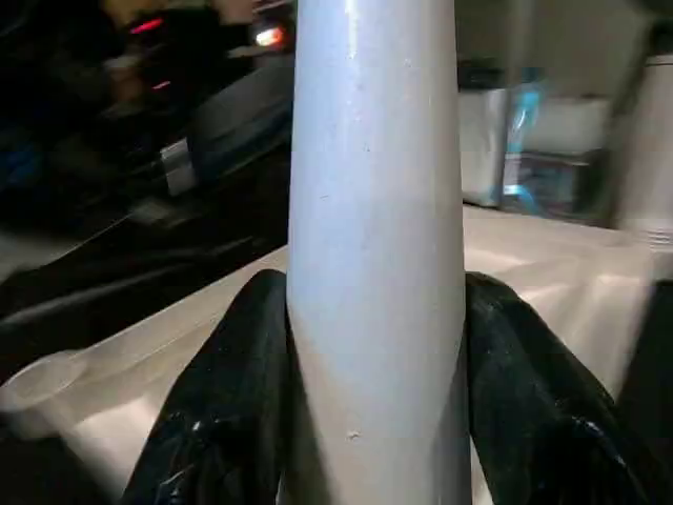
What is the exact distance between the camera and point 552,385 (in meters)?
0.067

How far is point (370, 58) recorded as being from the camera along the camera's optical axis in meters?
0.095

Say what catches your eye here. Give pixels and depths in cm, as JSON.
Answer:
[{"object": "leg", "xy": [373, 233], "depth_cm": 8.6}]

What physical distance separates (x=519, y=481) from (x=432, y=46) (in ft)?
0.307

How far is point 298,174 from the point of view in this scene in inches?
3.86

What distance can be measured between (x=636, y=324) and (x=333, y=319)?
0.383 m

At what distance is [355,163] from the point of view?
0.090 meters

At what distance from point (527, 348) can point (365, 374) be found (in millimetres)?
30

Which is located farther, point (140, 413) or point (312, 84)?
point (140, 413)

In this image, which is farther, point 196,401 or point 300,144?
point 300,144

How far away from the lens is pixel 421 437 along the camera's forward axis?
0.082m

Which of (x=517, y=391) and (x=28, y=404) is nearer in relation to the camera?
(x=517, y=391)

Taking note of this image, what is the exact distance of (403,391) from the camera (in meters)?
0.082

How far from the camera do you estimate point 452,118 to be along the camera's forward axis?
0.102 m

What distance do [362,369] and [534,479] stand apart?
3.4 cm

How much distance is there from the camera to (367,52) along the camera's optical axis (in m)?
0.095

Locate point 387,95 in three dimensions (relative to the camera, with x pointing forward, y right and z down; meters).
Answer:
(0.094, 0.012, -0.037)

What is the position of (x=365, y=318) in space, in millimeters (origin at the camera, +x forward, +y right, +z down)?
(84, 6, 12)
